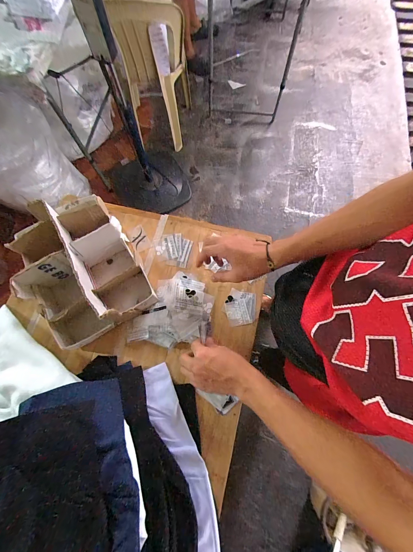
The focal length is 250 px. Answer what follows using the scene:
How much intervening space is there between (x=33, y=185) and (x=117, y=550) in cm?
153.0

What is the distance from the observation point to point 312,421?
0.339 metres

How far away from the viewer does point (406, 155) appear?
5.066ft

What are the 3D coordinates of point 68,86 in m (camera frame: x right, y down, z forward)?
(-0.700, -0.960, 1.283)

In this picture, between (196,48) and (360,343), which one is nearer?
(360,343)

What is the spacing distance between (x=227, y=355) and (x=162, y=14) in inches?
51.18

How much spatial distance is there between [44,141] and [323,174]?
156.7 centimetres

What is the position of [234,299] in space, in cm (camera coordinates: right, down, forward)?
(6.3, 5.1, 56.2)

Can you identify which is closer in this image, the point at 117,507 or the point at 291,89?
the point at 117,507

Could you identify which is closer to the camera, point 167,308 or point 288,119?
point 167,308

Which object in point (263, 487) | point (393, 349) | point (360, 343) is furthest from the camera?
point (263, 487)

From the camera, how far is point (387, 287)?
28.8 centimetres

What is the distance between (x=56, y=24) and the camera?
3.250 feet

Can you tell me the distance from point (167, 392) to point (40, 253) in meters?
0.404

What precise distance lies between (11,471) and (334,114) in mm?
2246

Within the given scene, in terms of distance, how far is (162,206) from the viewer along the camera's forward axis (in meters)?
1.507

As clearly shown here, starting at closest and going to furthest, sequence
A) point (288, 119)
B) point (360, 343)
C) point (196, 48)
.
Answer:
1. point (360, 343)
2. point (288, 119)
3. point (196, 48)

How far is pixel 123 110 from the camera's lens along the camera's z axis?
116.3 cm

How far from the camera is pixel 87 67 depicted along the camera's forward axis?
1.405m

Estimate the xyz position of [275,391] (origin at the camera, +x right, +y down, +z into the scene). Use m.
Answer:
(0.107, 0.178, 0.391)

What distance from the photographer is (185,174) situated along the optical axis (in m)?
1.604

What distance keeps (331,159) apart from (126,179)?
132.9 centimetres

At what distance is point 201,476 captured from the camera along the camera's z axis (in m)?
0.457
